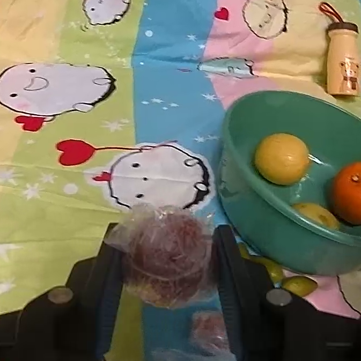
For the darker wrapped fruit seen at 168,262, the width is three centimetres.
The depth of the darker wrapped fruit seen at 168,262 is ten centimetres.
